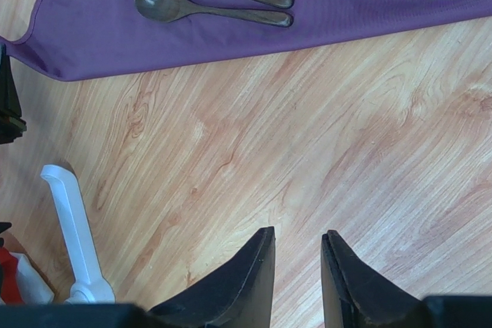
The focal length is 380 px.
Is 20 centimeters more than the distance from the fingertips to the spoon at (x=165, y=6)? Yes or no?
No
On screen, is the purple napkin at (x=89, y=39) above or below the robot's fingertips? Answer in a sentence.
In the image, the purple napkin at (x=89, y=39) is above the robot's fingertips.
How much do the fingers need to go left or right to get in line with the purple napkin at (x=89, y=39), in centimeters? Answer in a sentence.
The lateral shift required before the jaws line up with the purple napkin at (x=89, y=39) is 22.8 centimeters left.
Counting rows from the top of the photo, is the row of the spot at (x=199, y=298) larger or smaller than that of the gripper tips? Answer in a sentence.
The row number is larger for the spot at (x=199, y=298).
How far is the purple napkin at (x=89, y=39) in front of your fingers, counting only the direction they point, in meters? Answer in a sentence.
For the fingertips to be even with the purple napkin at (x=89, y=39), the arm must advance 0.309 meters.
